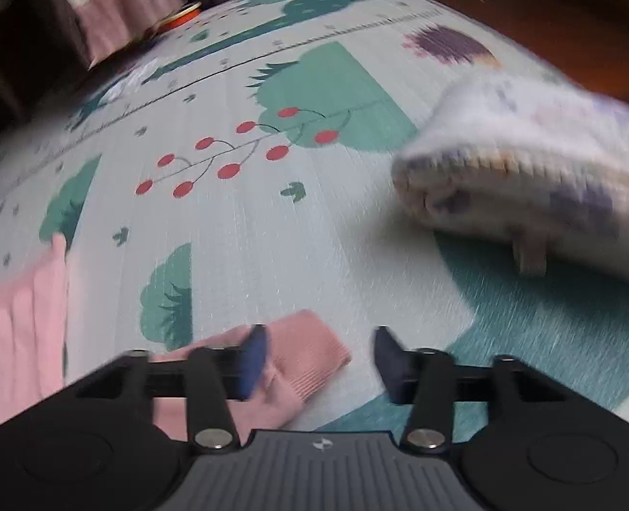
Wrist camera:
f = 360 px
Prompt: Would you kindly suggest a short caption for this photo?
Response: Open gripper above fabrics on a patterned mat

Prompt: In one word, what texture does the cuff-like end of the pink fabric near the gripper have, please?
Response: Ribbed

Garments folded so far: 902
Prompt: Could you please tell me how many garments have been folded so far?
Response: So far, 902 garments have been folded.

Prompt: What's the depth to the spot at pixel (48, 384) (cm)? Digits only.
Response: 25

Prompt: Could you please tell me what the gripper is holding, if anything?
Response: The gripper doesn't appear to be holding anything, as its jaws are open.

